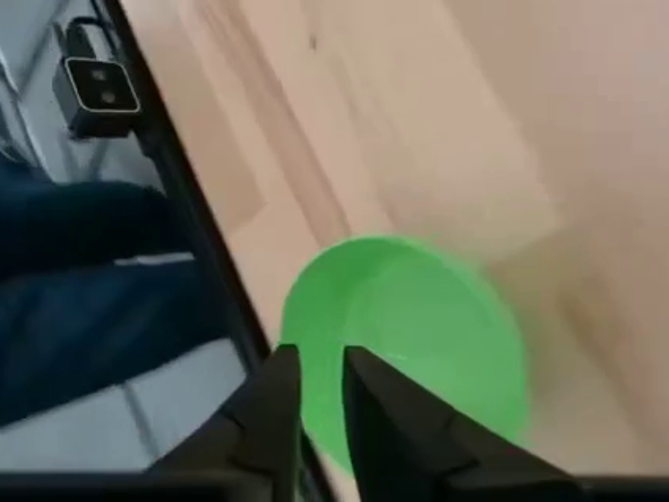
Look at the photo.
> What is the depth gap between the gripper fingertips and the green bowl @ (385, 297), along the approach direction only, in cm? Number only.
14
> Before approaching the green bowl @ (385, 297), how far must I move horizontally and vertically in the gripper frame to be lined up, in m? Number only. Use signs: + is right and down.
[0.04, 0.04]
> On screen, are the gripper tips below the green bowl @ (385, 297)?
yes
